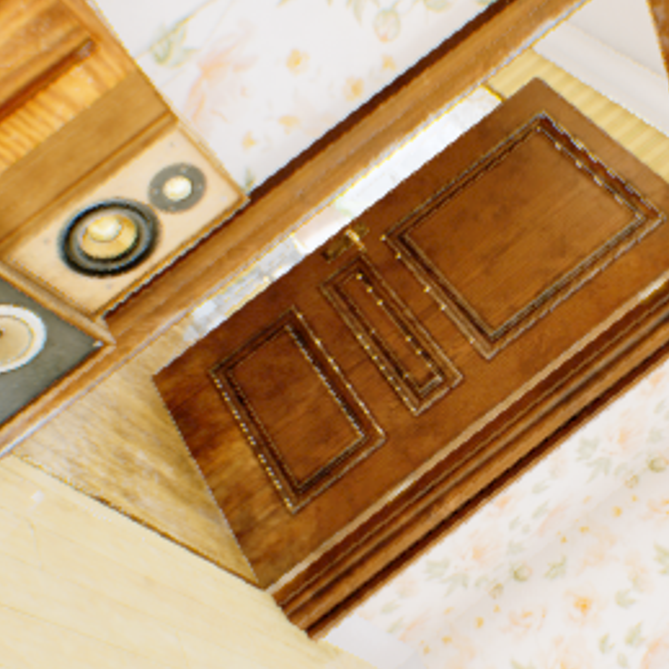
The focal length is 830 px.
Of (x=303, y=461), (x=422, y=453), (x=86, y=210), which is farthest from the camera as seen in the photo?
(x=303, y=461)

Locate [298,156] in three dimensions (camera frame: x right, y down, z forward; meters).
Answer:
(-0.06, -0.42, 2.12)

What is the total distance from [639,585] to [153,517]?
199cm

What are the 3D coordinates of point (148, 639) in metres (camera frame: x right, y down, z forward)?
(-0.47, 0.82, 2.26)

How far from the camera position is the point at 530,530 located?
138 inches

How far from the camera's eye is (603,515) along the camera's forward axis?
141 inches

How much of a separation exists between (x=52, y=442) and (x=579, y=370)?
6.02 feet

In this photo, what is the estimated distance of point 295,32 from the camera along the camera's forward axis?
6.43ft

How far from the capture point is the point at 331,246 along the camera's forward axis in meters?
3.88

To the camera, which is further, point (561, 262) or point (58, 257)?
point (561, 262)

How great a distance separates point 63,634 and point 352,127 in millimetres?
1355

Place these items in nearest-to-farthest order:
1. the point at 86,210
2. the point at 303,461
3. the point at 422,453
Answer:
the point at 86,210
the point at 422,453
the point at 303,461

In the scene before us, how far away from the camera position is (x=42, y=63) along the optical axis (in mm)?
1208

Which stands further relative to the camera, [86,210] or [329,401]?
[329,401]

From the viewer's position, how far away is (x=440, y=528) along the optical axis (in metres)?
3.17

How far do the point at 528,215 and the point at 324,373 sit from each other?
3.58 feet

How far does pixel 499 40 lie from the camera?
212 cm

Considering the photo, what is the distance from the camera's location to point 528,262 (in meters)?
3.35

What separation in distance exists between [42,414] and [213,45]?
3.30 ft

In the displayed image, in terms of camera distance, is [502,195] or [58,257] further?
[502,195]

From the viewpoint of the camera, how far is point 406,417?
10.7ft

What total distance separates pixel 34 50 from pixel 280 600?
2.44 m

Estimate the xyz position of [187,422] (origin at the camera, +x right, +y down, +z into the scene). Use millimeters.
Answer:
(-599, 402, 3776)
